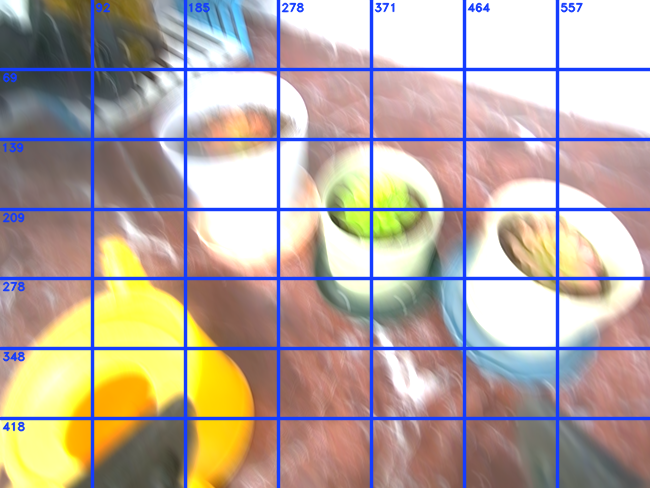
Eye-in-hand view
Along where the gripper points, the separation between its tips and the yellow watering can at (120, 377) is 6.5cm.
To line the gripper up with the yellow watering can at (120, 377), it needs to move 13.1cm to the left.
